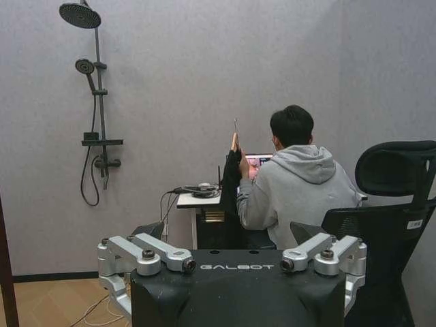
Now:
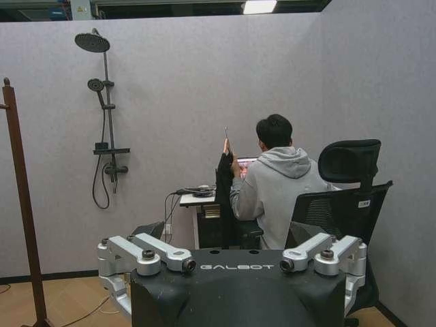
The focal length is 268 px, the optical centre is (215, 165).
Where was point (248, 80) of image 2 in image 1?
[258, 66]
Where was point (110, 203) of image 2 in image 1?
[99, 200]
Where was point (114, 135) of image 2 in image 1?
[105, 125]
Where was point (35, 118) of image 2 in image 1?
[16, 102]
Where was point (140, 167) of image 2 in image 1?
[134, 161]
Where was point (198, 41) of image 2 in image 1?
[203, 20]
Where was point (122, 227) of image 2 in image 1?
[114, 226]
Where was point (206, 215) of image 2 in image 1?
[207, 218]
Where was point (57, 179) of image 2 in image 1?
[42, 172]
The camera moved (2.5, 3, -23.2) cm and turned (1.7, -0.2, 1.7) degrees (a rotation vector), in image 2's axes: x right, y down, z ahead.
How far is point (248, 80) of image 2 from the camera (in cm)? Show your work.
In image 1: (258, 66)
Lens distortion: small
With the camera's turn undone = (258, 66) rotated by (-1.7, 0.2, -1.7) degrees = (256, 74)
Shift in x = 256 - 248 = 8 px, too small to triangulate
Depth by eye ≈ 228.3 cm
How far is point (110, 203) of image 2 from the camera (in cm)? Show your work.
In image 1: (99, 200)
Lens distortion: small
With the camera's turn undone = (99, 200) rotated by (-1.7, 0.2, -1.7) degrees = (101, 211)
Shift in x = 101 - 110 = -9 px, too small to triangulate
Depth by eye ≈ 232.5 cm
